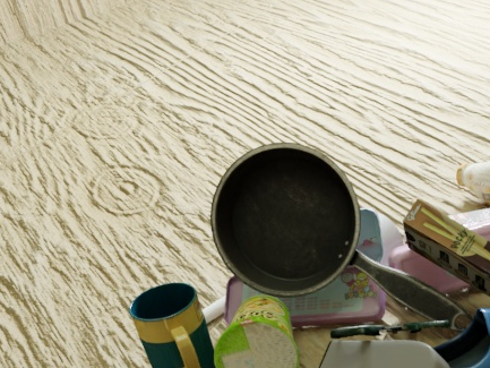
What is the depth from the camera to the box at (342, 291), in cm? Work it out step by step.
Edges: (225, 295), (386, 295)
True span across the line of sight ≈ 20.5 cm
Span in the image = 386 - 225 = 161 px
Focal length ≈ 1040 px
Depth = focal length * true span / span in the image = 1040 * 20.5 / 161 = 132.4 cm
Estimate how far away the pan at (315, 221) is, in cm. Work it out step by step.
Edges: (291, 143), (450, 324)
True span across the line of sight ≈ 29.3 cm
Span in the image = sqrt((450 - 291)^2 + (324 - 143)^2) = 241 px
Depth = focal length * true span / span in the image = 1040 * 29.3 / 241 = 126.4 cm
